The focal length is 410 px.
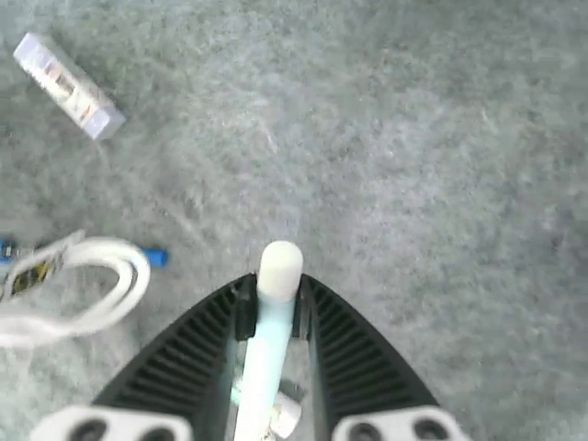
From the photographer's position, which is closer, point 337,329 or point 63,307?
point 337,329

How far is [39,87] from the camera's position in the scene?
238mm

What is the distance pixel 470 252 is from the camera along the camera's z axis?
22.1 centimetres

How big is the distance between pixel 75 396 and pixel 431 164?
0.28 m

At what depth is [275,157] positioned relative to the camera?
8.86 inches

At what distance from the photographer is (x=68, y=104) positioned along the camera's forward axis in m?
0.22

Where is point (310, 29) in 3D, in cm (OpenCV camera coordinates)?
(0.4, -9.6, 20.8)

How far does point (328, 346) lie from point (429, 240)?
0.451 ft

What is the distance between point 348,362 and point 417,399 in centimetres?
1.8

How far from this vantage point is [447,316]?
231mm

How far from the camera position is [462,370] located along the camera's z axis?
23.8cm

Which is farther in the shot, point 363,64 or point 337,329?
point 363,64

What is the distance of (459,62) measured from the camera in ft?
0.66

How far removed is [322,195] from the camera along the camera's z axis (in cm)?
22.6

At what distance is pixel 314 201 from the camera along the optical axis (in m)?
0.23

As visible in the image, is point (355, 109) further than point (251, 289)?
Yes

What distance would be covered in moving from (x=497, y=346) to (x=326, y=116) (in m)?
0.16

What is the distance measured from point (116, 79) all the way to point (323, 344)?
19.8 cm

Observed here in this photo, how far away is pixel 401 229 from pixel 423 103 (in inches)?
2.59

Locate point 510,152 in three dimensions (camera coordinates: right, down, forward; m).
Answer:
(0.104, -0.034, 0.207)

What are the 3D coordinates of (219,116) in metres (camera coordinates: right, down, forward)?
(-0.045, -0.057, 0.225)
